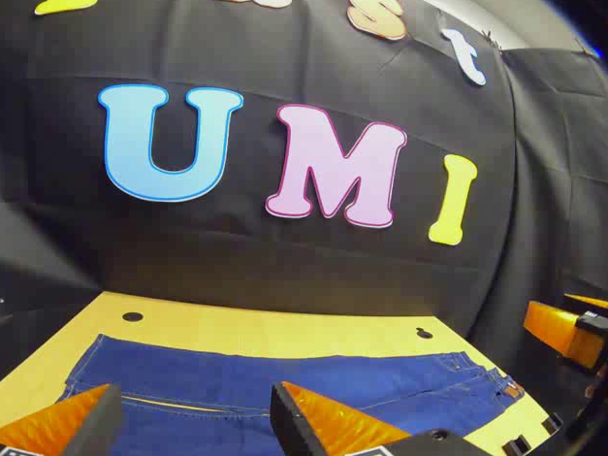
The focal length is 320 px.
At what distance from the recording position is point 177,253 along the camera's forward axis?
2.378ft

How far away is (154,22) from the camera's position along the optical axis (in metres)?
0.525

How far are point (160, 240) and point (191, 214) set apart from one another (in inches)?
4.30

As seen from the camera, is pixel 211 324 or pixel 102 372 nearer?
pixel 102 372

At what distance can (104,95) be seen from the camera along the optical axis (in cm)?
53.8

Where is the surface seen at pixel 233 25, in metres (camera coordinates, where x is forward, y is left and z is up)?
(0.595, 0.114, 0.559)

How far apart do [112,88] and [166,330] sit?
655mm

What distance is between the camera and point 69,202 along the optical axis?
0.589 m

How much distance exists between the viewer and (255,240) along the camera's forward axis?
2.523 feet

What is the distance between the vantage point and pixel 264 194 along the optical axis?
0.741m

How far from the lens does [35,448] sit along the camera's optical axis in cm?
4.2

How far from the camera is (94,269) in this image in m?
0.674

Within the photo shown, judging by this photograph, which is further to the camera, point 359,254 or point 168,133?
point 359,254

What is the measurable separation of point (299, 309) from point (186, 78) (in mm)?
741

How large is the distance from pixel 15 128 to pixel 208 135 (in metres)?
0.503

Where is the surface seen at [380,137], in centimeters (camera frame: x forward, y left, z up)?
(77.4, -21.5, 26.3)

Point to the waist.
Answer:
[485, 377]

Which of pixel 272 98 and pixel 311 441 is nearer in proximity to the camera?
pixel 311 441
